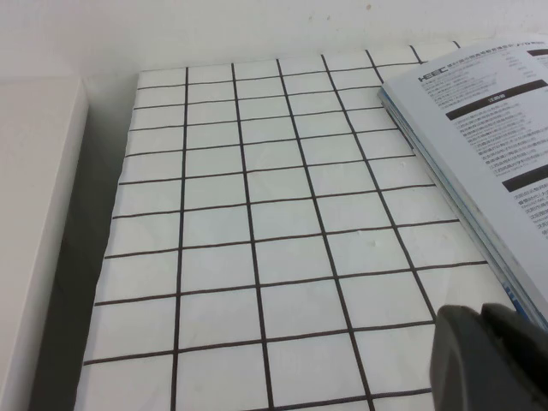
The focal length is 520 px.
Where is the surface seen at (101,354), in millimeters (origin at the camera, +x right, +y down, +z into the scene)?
(-98, 82, 303)

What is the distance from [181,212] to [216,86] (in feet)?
0.650

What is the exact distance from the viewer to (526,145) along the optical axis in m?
0.418

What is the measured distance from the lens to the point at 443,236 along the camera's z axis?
1.184ft

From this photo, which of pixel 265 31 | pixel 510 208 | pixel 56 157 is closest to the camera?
pixel 510 208

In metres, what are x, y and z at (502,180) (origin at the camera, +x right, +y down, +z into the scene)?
(0.176, -0.025, 0.396)

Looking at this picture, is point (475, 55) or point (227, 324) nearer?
point (227, 324)

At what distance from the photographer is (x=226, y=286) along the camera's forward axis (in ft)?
1.104

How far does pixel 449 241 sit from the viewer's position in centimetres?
35.7

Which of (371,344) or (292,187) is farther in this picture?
(292,187)

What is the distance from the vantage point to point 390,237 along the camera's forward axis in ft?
1.190

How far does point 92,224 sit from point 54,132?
0.231 meters

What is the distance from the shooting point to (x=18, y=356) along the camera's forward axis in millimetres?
312

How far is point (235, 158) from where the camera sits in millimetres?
443

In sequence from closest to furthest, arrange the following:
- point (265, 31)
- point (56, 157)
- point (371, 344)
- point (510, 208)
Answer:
point (371, 344), point (510, 208), point (56, 157), point (265, 31)

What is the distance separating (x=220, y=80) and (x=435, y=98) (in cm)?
22.0

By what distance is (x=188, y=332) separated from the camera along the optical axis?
1.019ft

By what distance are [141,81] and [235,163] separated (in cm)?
19.0

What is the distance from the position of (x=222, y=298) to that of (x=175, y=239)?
0.067 metres

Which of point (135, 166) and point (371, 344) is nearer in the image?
point (371, 344)

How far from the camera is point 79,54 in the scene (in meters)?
0.549

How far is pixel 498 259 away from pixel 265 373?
0.174 metres

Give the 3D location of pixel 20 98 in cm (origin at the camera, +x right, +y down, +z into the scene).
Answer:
(-26.0, -11.9, 54.2)
